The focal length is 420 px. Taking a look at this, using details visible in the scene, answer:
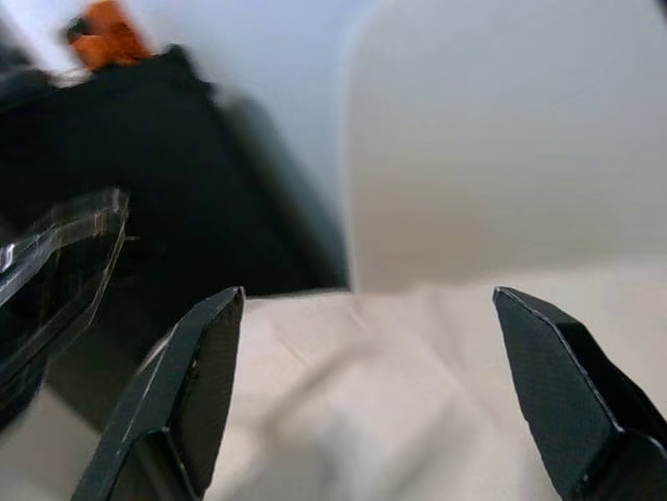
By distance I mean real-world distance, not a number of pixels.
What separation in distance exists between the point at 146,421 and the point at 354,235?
14.65 inches

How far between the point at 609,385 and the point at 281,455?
214 millimetres

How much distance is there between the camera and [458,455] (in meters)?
0.190

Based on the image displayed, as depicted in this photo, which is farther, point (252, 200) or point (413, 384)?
point (252, 200)

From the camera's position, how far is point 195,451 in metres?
0.072

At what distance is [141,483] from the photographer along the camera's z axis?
0.206 ft

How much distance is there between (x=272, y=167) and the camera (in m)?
0.826

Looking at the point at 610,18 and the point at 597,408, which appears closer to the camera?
the point at 597,408

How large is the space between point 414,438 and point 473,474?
36 millimetres

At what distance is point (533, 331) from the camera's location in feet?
0.297

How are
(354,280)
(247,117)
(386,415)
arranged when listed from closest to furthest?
(386,415) → (354,280) → (247,117)

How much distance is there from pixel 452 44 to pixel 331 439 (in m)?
0.295

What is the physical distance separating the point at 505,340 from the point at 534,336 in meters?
0.019

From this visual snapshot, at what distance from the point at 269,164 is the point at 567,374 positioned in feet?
2.576

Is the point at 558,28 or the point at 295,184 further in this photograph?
the point at 295,184

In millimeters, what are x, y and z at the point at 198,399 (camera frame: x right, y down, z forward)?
(-24, 27, 75)

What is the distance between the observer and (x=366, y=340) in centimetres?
29.7

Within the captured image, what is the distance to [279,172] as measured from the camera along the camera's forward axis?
0.827 m

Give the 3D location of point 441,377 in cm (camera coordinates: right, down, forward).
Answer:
(5.9, 7.2, 23.2)

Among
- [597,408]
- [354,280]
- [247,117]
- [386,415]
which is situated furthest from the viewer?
[247,117]

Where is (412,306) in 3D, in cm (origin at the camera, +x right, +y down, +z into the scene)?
(5.7, 4.4, 30.9)

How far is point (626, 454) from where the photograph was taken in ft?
0.215

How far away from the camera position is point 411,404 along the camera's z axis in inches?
8.97
